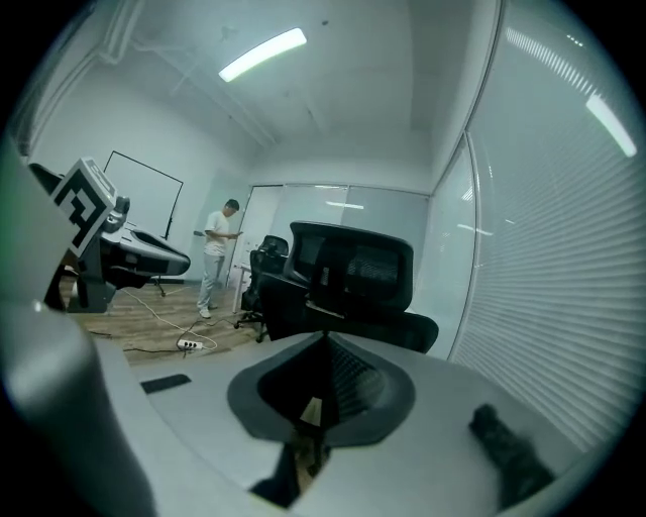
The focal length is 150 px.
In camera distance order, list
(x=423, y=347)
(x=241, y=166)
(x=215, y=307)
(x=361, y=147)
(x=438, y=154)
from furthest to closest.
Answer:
(x=241, y=166), (x=361, y=147), (x=215, y=307), (x=438, y=154), (x=423, y=347)

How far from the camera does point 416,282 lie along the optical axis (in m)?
1.90

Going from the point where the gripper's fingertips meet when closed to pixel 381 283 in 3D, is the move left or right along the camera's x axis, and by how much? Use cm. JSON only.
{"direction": "right", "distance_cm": 12.7}

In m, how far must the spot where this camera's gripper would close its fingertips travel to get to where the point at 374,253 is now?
0.23

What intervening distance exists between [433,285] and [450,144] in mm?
1625

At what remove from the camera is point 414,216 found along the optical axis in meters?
2.04

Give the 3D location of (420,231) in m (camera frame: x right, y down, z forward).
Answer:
(1.366, -0.380, 1.983)

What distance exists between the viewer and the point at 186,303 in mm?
1792

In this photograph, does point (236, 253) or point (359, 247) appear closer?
point (359, 247)

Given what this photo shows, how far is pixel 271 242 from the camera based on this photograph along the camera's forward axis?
1.69m

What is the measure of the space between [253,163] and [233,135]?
2.718 feet

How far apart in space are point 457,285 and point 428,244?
1059mm

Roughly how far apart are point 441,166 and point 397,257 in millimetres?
2234

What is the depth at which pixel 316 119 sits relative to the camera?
241.6cm

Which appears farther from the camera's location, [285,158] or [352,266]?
[285,158]

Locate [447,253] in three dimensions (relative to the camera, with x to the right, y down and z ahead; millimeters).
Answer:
(1107, -37, 1171)

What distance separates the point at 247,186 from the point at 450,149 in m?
3.92

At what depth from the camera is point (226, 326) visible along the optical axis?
169.3cm

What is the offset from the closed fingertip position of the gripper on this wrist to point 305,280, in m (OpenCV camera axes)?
(-0.044, 0.002, 0.267)

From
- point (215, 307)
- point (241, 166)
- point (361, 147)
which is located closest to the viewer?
point (215, 307)

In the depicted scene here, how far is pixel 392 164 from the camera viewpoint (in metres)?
2.25

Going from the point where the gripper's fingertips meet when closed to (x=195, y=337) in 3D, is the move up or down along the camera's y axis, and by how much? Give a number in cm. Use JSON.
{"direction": "down", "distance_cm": 79.4}

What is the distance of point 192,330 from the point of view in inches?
51.23

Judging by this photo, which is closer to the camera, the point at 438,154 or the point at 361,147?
the point at 438,154

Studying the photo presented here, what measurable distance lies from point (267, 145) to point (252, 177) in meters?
1.00

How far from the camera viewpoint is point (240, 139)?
9.251 feet

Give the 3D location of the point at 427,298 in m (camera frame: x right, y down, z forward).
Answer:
(1.076, 0.428, 1.415)
